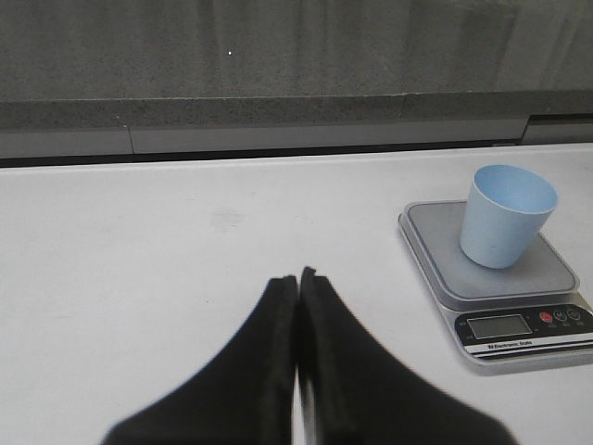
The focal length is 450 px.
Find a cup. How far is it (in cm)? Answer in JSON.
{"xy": [505, 215], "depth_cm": 40.1}
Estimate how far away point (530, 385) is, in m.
0.393
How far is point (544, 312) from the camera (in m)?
0.434
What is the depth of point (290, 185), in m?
0.607
